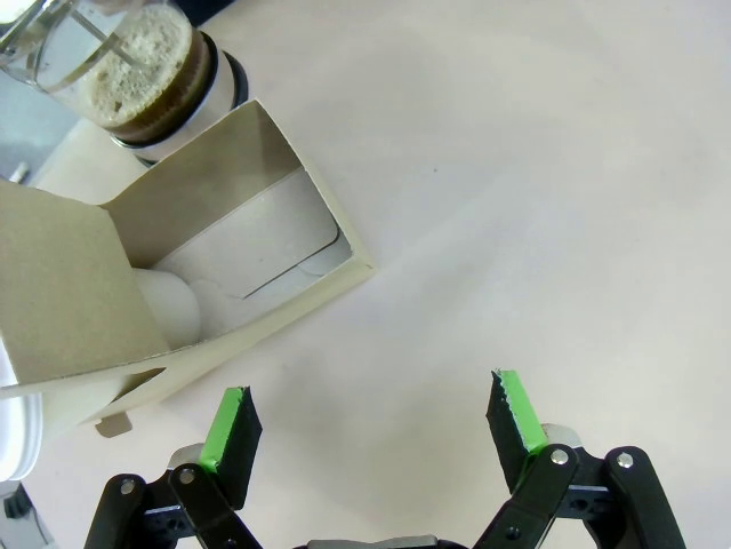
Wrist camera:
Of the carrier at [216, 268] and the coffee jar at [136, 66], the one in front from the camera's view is the coffee jar.
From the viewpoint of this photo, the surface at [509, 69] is 0.243 metres away.
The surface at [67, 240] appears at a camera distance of 0.132 metres.
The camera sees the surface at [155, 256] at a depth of 0.255 metres.
